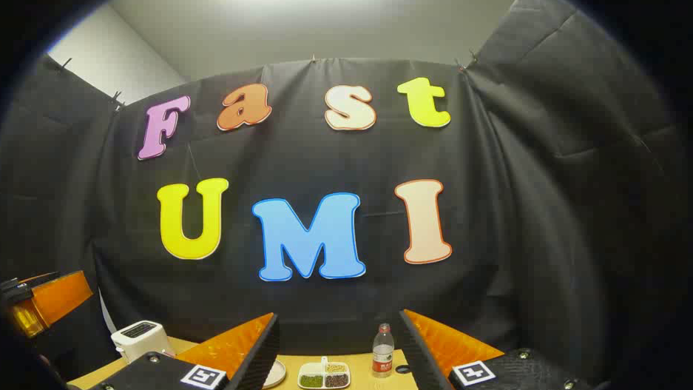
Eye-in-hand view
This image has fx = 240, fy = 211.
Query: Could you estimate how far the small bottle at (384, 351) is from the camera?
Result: ~52.0 cm.
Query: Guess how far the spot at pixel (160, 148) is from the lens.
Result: ~78.3 cm.
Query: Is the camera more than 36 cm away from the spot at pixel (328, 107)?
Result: Yes.
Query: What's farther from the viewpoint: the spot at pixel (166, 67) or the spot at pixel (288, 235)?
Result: The spot at pixel (166, 67).
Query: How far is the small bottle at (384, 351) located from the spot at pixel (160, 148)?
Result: ~120.6 cm.
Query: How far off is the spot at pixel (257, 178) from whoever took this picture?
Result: ~78.0 cm.
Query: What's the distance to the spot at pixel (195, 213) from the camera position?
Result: ~72.8 cm.
